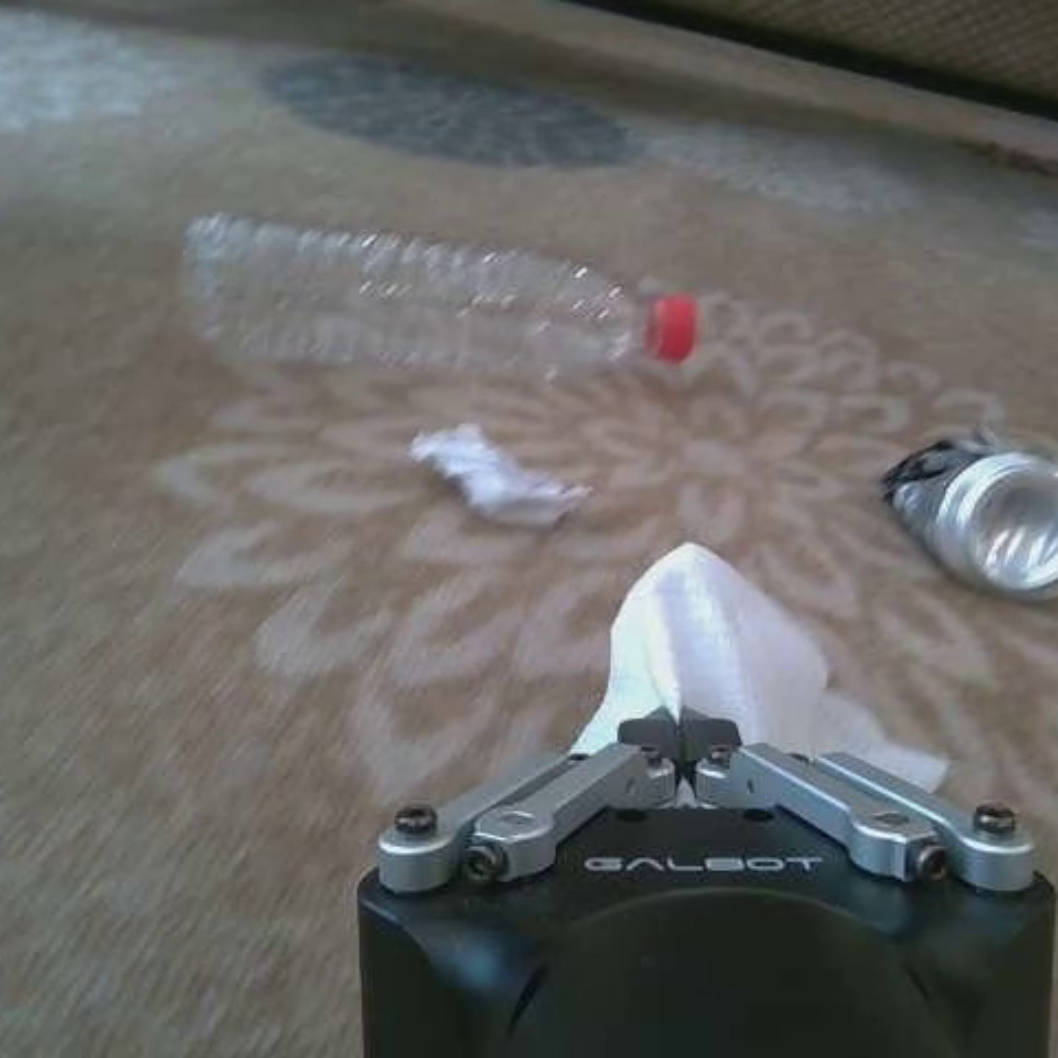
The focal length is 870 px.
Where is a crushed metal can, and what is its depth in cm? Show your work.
Location: (1010, 519)
Edge pixels: (963, 578), (1019, 451)
Size in pixels = sqrt((1019 - 963)**2 + (578 - 451)**2) = 139 px
Physical size ~ 5.7 cm
Distance from the camera = focal length * physical size / size in pixels = 870 * 5.7 / 139 = 35.7 cm
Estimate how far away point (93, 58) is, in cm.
74.5
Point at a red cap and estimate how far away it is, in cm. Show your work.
Location: (673, 309)
Edge pixels: (669, 359), (677, 296)
Size in pixels = sqrt((677 - 669)**2 + (359 - 296)**2) = 64 px
Physical size ~ 3.0 cm
Distance from the camera = focal length * physical size / size in pixels = 870 * 3.0 / 64 = 40.8 cm
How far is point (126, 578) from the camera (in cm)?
27.2
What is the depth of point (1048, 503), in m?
0.35
